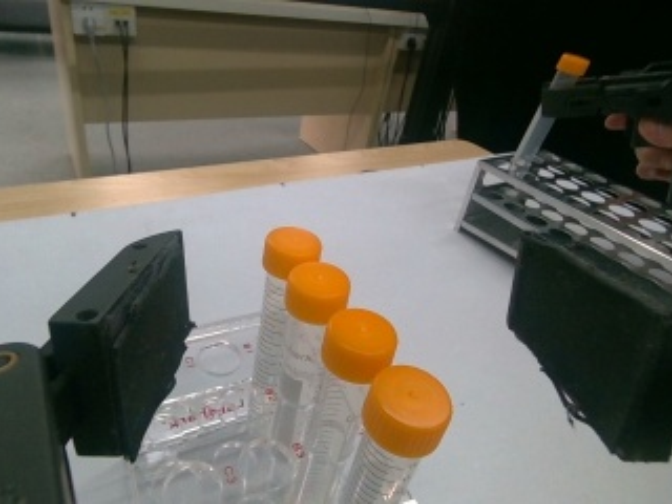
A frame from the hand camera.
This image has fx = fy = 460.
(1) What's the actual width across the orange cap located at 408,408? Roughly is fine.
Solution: 19 millimetres.
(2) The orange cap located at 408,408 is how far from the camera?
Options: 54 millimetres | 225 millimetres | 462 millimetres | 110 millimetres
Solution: 110 millimetres
